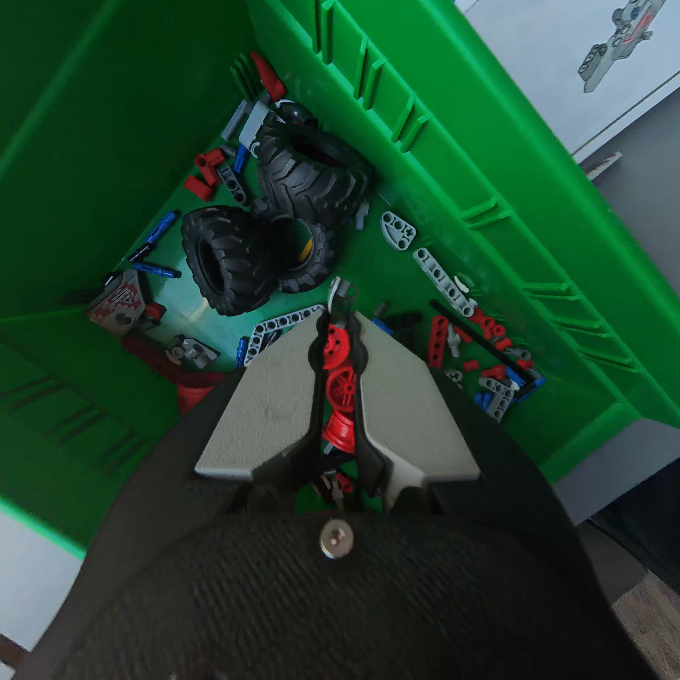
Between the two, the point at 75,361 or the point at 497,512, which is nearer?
the point at 497,512

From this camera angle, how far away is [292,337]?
0.11m

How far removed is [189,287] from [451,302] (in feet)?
0.55

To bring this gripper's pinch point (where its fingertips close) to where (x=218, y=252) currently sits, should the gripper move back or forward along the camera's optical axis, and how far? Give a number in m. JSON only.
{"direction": "back", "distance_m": 0.023}

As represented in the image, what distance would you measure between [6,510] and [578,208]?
0.22 metres

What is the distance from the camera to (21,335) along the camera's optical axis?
14.5cm

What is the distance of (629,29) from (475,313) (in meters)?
0.17

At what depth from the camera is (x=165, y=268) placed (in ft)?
0.58

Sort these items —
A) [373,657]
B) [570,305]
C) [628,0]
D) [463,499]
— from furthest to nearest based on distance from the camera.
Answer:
[628,0] > [570,305] > [463,499] > [373,657]

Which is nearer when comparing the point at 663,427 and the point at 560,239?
the point at 560,239

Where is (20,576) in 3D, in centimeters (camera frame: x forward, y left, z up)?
(22.9, 25.7, -19.0)

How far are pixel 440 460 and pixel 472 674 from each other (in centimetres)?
3.4

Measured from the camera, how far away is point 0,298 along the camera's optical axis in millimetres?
135

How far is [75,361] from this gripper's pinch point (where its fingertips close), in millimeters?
146

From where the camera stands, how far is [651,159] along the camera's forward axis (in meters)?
0.18

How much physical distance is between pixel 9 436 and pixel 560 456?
10.51 inches

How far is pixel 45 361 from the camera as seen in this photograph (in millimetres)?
145

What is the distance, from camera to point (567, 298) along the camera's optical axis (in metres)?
0.12

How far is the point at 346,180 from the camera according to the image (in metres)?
0.13

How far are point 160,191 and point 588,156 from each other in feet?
0.82

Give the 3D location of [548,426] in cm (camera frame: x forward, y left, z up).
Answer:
(18.0, -13.1, -5.5)

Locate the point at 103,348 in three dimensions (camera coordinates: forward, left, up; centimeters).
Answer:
(17.4, 14.4, -0.5)

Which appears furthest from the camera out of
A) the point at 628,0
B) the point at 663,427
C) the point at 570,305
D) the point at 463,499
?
the point at 663,427

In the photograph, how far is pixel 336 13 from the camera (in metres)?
0.10

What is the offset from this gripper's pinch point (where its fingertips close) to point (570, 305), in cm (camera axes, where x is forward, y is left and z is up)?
(-2.7, -10.2, 0.0)

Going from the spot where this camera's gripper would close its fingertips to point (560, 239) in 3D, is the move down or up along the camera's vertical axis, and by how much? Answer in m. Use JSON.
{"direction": "up", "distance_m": 0.021}

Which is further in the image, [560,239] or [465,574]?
[560,239]
